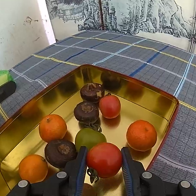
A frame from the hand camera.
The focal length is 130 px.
Input: The red tomato near (104,160): how wide, in centimeters?
Output: 3.0
Input: Tell me which of the red tomato near (104,160) and the open gold tin near (145,91) is more distant from the lens.
Output: open gold tin
